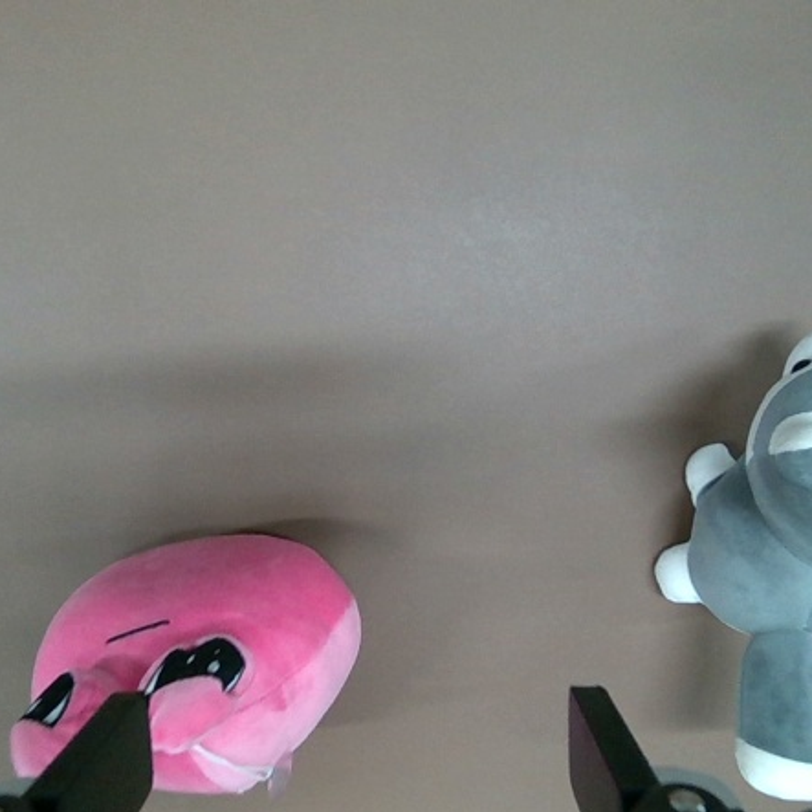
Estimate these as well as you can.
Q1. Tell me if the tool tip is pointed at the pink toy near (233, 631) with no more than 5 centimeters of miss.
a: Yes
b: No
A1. b: No

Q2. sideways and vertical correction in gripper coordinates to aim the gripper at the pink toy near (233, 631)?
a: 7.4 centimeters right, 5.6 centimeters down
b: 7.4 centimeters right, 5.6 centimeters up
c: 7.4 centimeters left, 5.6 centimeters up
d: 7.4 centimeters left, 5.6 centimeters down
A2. d: 7.4 centimeters left, 5.6 centimeters down

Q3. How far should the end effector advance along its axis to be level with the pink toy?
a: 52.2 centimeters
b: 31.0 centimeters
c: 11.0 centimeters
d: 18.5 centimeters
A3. d: 18.5 centimeters

